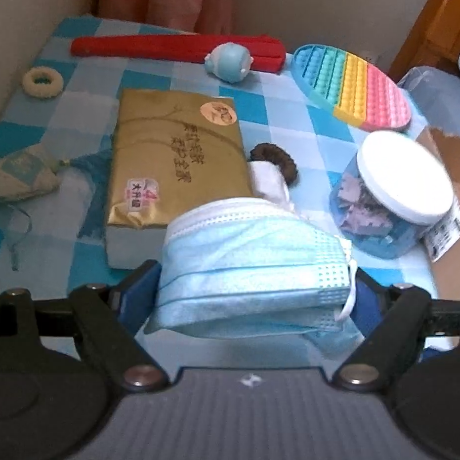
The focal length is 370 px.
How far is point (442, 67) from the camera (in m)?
1.077
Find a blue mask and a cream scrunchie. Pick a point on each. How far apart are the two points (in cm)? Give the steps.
Blue mask: at (245, 268), depth: about 12.0 cm
Cream scrunchie: at (53, 87), depth: about 31.5 cm
Offset in the image plane: about 22.5 cm
Depth offset = 31.5 - 12.0 = 19.5 cm
Straight-line distance = sqrt(offset in the image plane^2 + depth offset^2) = sqrt(22.5^2 + 19.5^2) = 29.8 cm
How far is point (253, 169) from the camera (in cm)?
27.9
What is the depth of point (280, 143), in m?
0.374
